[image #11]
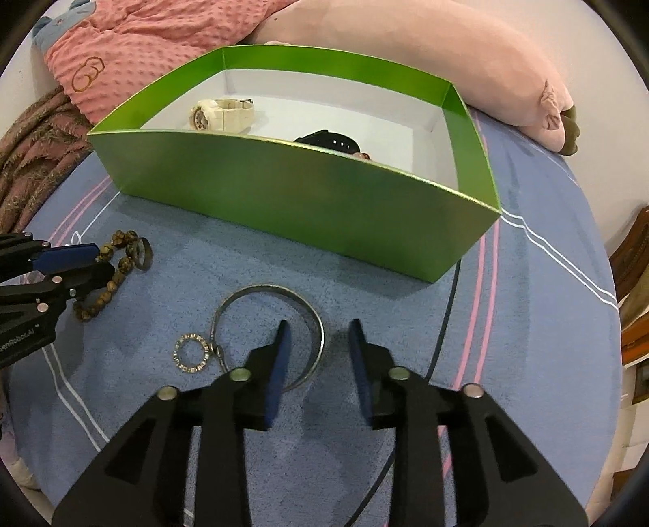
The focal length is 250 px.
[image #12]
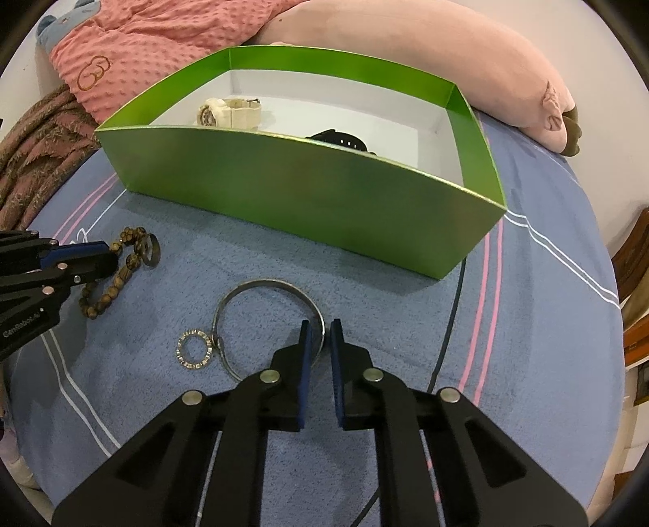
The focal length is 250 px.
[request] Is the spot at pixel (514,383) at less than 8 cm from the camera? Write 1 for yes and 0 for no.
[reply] 0
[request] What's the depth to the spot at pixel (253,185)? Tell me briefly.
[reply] 12.7 cm, roughly.
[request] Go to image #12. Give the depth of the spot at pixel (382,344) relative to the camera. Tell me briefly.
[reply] About 12.9 cm from the camera.
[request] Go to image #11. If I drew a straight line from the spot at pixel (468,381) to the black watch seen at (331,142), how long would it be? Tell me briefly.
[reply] approx 20.5 cm
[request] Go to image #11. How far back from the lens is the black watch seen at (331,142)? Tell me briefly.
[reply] Looks like 19.3 cm.
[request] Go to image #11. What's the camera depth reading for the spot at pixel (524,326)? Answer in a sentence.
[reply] Its depth is about 13.9 cm.
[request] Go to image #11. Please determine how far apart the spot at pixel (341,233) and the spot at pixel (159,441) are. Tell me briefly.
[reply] About 12.4 cm apart.
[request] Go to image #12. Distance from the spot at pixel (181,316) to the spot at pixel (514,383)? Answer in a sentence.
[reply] The distance is about 21.8 cm.
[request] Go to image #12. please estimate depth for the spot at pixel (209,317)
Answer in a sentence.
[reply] I'd say 12.9 cm.
